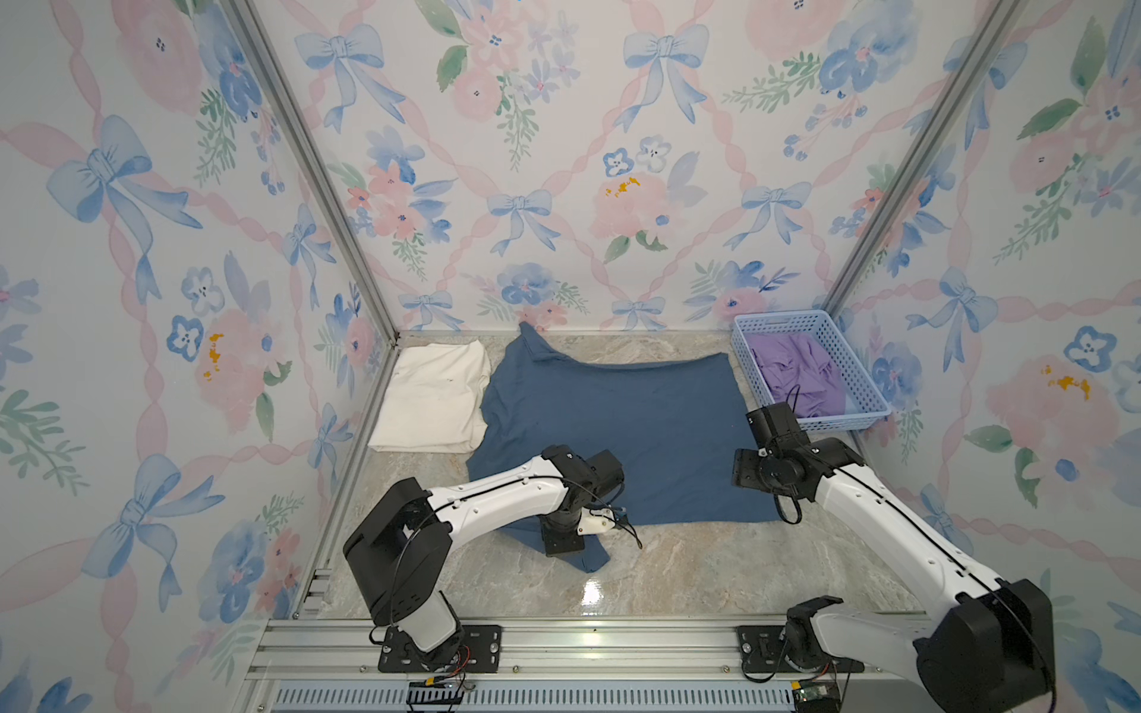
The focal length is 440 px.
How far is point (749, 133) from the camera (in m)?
0.866
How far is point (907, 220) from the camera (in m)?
0.935
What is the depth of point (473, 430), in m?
1.027
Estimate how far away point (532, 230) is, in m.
1.030
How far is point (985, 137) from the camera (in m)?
0.751
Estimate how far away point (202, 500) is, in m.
0.634
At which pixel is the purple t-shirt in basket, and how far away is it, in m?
(791, 365), 1.131 m
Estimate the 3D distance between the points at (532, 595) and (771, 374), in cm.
73.4
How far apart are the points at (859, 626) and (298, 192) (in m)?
1.183
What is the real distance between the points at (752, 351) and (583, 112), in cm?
64.6
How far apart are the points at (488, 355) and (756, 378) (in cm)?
68.0
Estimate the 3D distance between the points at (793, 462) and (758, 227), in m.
0.647
